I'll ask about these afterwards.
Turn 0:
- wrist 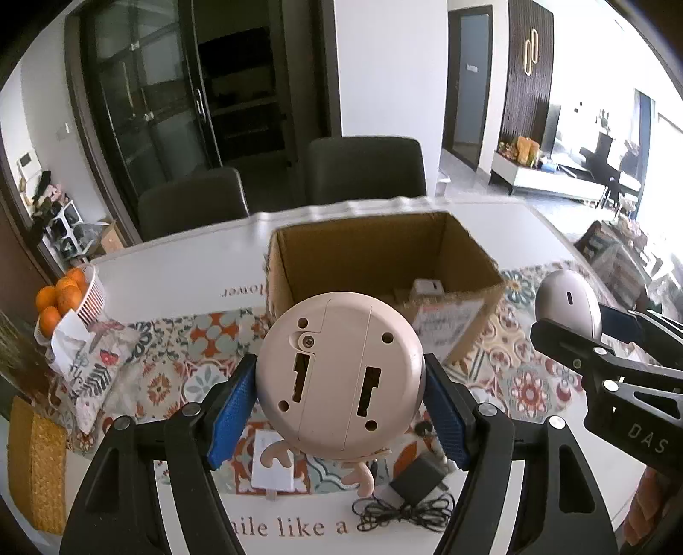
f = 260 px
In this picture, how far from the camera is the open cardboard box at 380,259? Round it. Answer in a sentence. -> It's roughly 37 cm from the lens.
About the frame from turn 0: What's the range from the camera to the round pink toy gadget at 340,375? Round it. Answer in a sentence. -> I'd estimate 9 cm.
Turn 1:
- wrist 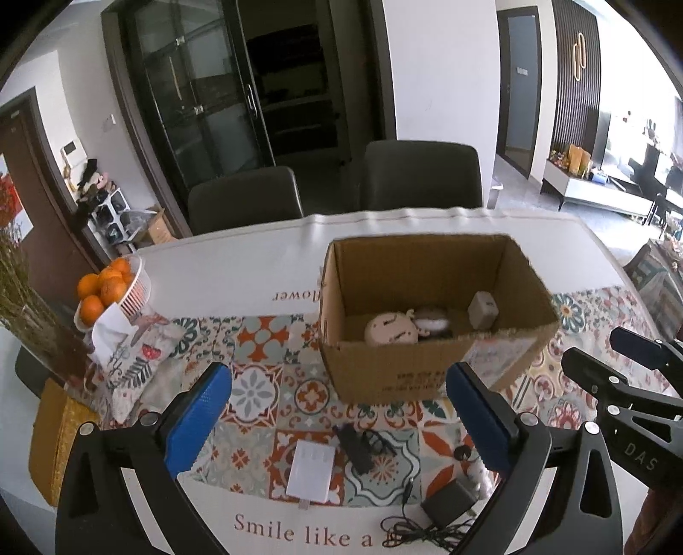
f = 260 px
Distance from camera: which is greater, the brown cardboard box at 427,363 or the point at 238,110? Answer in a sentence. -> The point at 238,110 is the more distant one.
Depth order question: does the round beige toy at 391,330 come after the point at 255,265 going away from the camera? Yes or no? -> No.
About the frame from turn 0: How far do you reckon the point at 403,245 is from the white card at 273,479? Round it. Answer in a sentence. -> The distance is about 34 cm.
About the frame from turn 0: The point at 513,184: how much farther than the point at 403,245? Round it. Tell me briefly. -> by 159 cm
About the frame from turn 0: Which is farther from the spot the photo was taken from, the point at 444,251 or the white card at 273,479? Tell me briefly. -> Farther: the point at 444,251
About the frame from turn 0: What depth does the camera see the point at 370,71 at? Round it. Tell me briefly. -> Somewhere near 97 cm.
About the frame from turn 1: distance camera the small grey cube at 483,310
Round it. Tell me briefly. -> Around 33 cm.
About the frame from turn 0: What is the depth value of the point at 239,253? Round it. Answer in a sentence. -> I'd say 53 cm.
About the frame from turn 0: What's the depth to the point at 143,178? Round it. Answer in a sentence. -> It's 126 cm away.
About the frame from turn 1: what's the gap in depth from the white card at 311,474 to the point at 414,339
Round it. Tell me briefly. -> Estimated 7 cm.
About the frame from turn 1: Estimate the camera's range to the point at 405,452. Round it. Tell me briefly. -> Roughly 27 cm from the viewpoint.
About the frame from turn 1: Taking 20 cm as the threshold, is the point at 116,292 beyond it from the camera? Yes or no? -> Yes.
